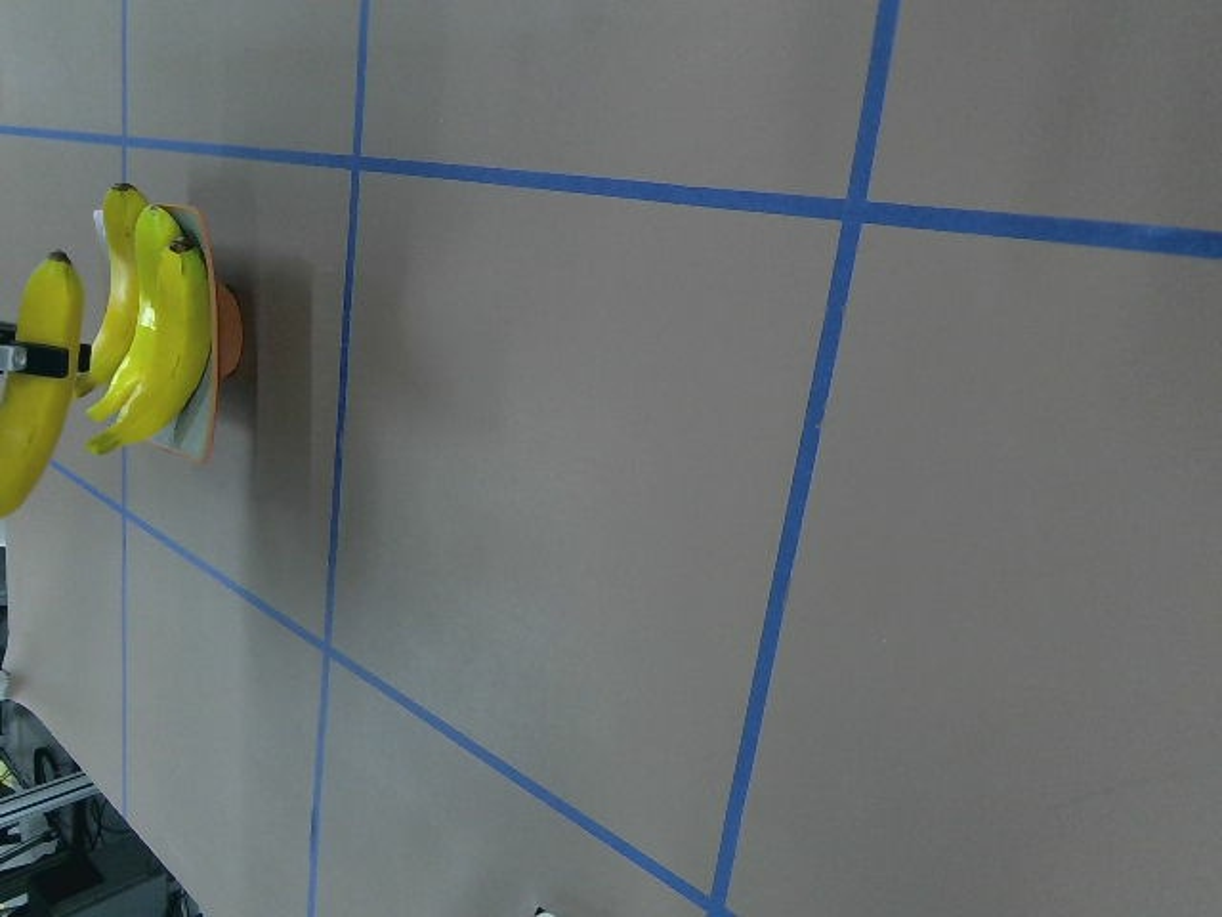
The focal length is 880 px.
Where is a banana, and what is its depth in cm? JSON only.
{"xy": [125, 201], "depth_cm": 71.9}
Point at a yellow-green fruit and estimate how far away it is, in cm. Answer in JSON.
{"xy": [172, 348], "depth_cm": 73.2}
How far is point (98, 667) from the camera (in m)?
1.102
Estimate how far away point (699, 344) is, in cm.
48.3
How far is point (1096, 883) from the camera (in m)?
0.382
